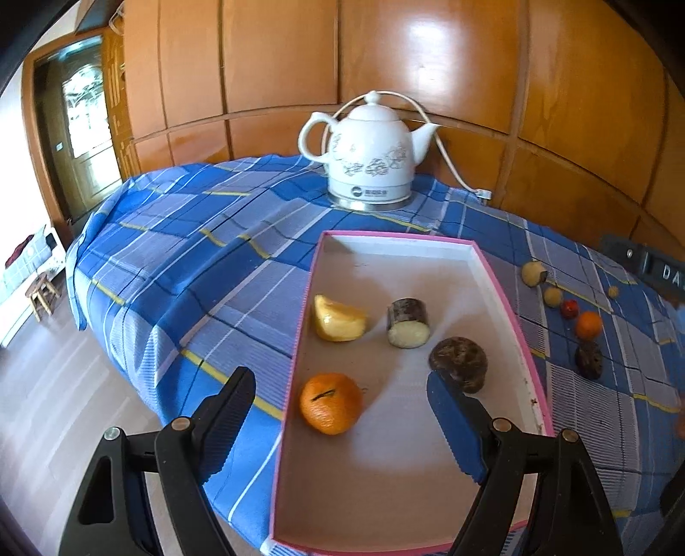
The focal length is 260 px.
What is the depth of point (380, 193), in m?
0.39
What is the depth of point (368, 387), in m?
0.19
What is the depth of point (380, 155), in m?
0.35
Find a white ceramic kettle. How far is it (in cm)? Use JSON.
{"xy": [372, 157], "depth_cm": 35.2}
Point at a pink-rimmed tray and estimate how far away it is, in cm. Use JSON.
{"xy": [386, 485], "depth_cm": 13.9}
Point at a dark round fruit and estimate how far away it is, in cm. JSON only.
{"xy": [457, 356], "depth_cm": 18.0}
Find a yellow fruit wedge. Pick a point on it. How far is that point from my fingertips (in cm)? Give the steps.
Where the fingertips would meet: at (340, 367), depth ≈ 13.1 cm
Yellow fruit wedge: at (338, 323), depth ≈ 21.0 cm
Forward = object depth - fingertip depth = 21.0 - 13.1 = 7.9 cm
Right of the fingertips ≈ -0.1 cm
Down from the fingertips ≈ -1.5 cm
Distance = √(forward² + right² + down²) = √(7.9² + (-0.1)² + (-1.5)²) = 8.0 cm
